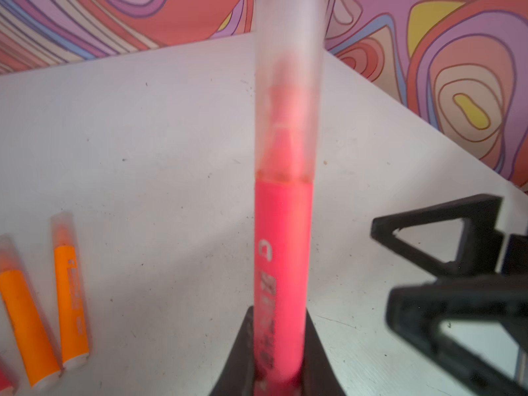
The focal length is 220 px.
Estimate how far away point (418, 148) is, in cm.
44.4
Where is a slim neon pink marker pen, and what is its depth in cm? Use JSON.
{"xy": [291, 23], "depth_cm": 4.3}
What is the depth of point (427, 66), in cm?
51.3
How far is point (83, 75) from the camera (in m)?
0.351
